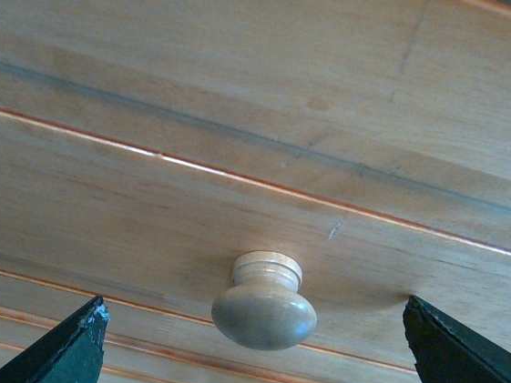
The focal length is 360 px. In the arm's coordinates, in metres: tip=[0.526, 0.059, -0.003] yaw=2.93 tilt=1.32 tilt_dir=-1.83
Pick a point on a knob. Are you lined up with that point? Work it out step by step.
Knob: at (264, 308)
Where the gripper would land if it went straight down: (248, 304)
Gap right in the picture ≈ -0.001 m
Gap up in the picture ≈ -0.013 m
Picture right, in the arm's axes = (cos(yaw), sin(yaw)) = (cos(2.93), sin(2.93)) = (-0.978, 0.210)
Picture up, in the arm's axes = (-sin(yaw), cos(yaw)) = (-0.210, -0.978)
Move = gap right × picture right + gap up × picture up = -0.001 × (-0.978, 0.210) + (-0.013) × (-0.210, -0.978) = (0.004, 0.013) m
Goal = tip + move = (0.526, 0.059) + (0.004, 0.013) = (0.530, 0.072) m
Distance to move = √(0.004² + 0.013²) = 0.014 m
Lined up (within 0.02 m)? 0.014 < 0.02, so yes
